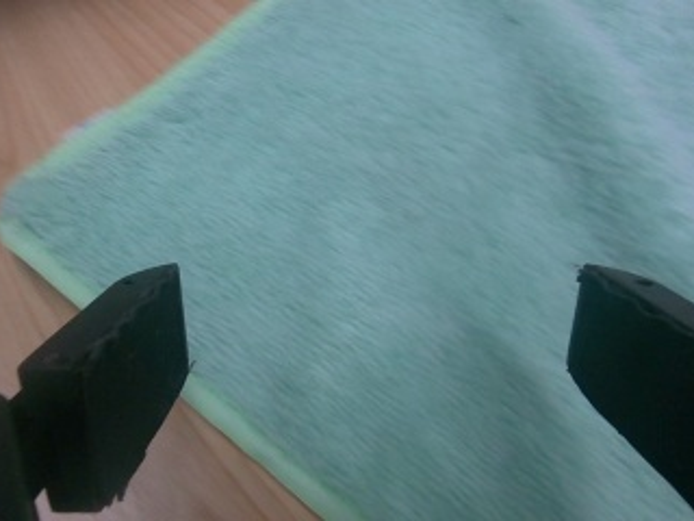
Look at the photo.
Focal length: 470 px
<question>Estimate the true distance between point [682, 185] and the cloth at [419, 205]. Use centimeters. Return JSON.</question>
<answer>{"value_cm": 8.2}</answer>
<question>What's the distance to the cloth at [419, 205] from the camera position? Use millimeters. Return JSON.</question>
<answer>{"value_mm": 151}</answer>
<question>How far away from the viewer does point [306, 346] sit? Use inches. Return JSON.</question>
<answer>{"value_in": 5.2}</answer>
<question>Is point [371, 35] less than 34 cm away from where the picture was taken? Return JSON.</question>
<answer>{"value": true}</answer>
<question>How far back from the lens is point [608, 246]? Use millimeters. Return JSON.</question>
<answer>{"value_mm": 141}</answer>
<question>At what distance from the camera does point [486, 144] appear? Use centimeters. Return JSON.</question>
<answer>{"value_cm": 16.0}</answer>
